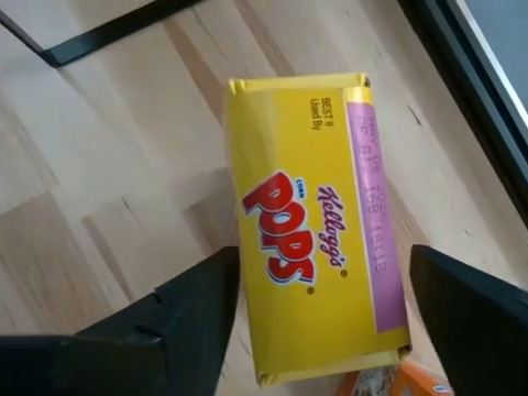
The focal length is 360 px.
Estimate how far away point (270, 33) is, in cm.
21.7
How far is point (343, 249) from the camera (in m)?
0.084
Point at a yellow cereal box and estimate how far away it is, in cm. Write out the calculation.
Location: (327, 309)
Opposite edges: (297, 77), (334, 372)
Apparent size = sqrt((334 - 297)^2 + (372 - 77)^2) = 297 px
Real size ≈ 7.1 cm
Depth = focal length * real size / apparent size = 360 * 7.1 / 297 = 8.6 cm
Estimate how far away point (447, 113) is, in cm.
23.5
